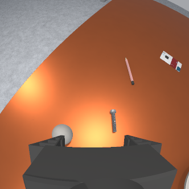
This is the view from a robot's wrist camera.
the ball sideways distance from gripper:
5.0 cm left
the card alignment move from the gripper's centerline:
28.3 cm right, 16.2 cm up
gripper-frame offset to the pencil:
10.4 cm right, 11.1 cm up, 18.2 cm forward
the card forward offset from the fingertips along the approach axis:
23.0 cm
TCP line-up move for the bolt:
4.6 cm right, 0.2 cm up
